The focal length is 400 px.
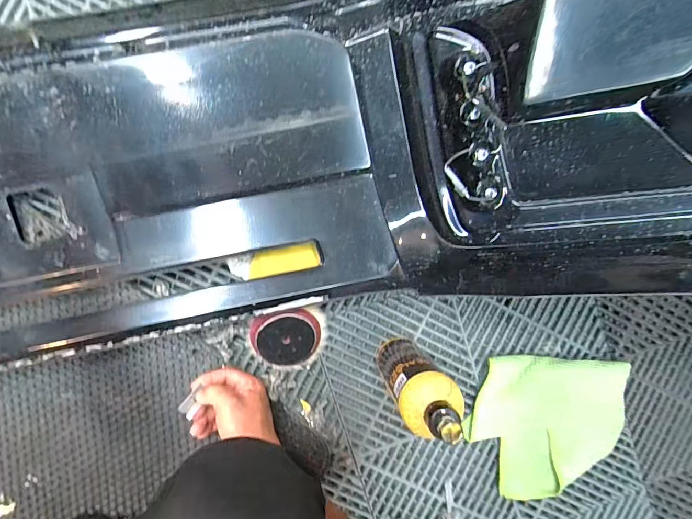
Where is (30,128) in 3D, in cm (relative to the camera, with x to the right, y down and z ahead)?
(-34.2, -14.2, 43.7)

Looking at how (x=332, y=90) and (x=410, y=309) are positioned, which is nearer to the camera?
(x=332, y=90)

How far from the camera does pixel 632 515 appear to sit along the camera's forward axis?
0.595 metres

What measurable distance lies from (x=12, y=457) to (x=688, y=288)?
31.46 inches

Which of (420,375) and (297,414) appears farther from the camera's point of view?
(297,414)

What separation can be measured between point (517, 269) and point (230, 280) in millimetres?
354

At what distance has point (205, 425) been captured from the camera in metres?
0.483

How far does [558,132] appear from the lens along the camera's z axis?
45.8 cm

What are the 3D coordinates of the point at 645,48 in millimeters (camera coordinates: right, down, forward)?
(282, -199, 379)

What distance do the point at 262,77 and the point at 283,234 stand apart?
0.181 meters

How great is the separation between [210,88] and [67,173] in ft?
0.627

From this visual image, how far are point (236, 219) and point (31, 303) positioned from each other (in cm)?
26.8

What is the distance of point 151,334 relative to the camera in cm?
47.5

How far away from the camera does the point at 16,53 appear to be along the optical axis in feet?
1.520

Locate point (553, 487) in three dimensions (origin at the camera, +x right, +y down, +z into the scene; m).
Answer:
(0.286, 0.314, 0.555)

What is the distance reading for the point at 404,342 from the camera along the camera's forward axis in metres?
0.537

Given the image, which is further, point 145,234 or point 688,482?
point 688,482

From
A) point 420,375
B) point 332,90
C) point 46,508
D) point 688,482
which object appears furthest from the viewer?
point 688,482

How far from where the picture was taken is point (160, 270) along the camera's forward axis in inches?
19.90

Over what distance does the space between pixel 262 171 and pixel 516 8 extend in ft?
1.048

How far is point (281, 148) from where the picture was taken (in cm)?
47.8

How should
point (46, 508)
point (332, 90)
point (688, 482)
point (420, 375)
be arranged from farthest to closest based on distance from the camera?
1. point (688, 482)
2. point (46, 508)
3. point (332, 90)
4. point (420, 375)

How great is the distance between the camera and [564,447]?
1.852ft
